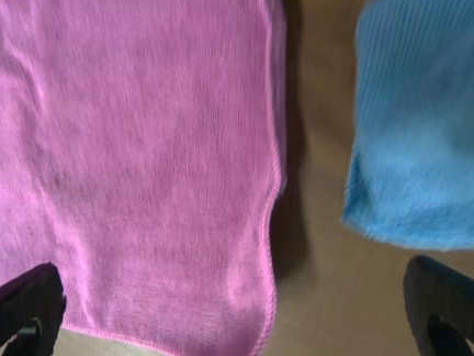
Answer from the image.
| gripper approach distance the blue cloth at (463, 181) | 39mm |
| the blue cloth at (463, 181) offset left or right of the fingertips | 84mm to the right |
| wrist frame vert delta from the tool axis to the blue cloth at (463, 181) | 11mm up |
